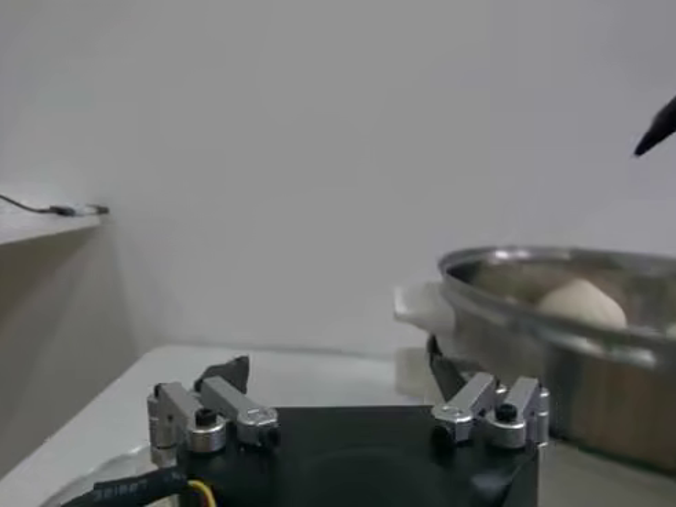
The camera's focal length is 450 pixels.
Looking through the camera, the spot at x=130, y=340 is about 740 millimeters away.
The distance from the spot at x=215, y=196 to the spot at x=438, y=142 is 343 millimeters.
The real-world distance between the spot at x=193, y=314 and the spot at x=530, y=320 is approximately 581 millimeters.
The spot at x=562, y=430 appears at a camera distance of 258 millimeters.
